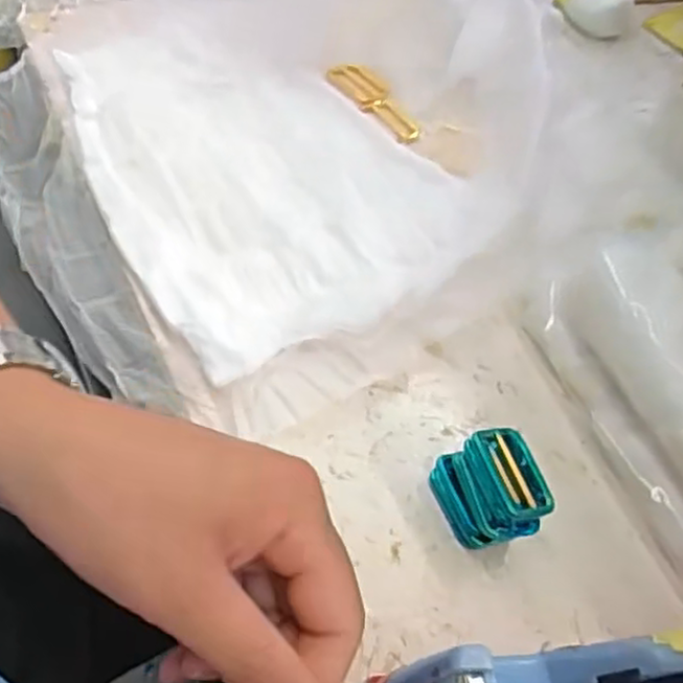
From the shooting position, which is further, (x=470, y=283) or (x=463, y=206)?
(x=463, y=206)

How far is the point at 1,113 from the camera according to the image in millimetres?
498

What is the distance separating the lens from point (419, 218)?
0.473 metres

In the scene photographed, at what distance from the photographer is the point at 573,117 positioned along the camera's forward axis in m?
0.595

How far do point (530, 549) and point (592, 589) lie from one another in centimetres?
3.1

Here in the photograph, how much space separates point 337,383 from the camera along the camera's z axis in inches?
15.23

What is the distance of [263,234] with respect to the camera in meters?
0.444

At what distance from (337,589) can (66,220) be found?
312 mm

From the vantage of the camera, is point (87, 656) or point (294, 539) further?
point (87, 656)

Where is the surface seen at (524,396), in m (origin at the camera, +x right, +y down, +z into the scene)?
(0.097, 0.031, 0.418)

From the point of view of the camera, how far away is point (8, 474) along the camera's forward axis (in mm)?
216

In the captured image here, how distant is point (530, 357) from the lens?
44.0cm

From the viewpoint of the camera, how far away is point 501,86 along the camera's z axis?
54.6 centimetres

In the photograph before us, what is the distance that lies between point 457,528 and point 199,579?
6.76 inches

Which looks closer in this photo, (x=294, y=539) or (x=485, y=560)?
(x=294, y=539)

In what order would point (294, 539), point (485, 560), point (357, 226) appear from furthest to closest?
point (357, 226) > point (485, 560) > point (294, 539)

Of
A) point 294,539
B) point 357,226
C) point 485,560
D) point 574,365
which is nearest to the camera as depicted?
point 294,539

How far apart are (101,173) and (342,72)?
8.43 inches

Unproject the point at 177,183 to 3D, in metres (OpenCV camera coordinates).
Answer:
(-0.106, -0.100, 0.464)

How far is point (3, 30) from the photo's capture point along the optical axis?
1.692 feet

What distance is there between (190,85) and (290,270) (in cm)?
17.7

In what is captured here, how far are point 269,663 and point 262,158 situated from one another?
351mm

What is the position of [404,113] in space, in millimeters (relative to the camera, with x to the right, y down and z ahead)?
(41, -162, 549)
